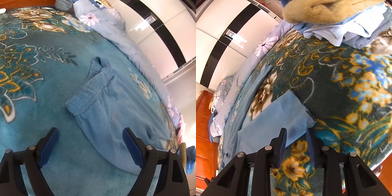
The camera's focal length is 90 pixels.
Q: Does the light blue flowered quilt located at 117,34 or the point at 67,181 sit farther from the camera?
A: The light blue flowered quilt located at 117,34 is deeper.
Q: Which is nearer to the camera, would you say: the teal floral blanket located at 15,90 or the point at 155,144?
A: I'd say the teal floral blanket located at 15,90.
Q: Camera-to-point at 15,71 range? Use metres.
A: 0.10 m or so.
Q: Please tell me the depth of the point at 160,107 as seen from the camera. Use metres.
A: Roughly 0.54 m.
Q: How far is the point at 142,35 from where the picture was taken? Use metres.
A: Roughly 1.31 m.
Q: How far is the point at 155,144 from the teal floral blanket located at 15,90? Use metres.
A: Just about 0.37 m.
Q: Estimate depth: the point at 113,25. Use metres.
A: The camera is 0.57 m from the point at 113,25.
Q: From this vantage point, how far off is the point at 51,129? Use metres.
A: 0.10 m or so.
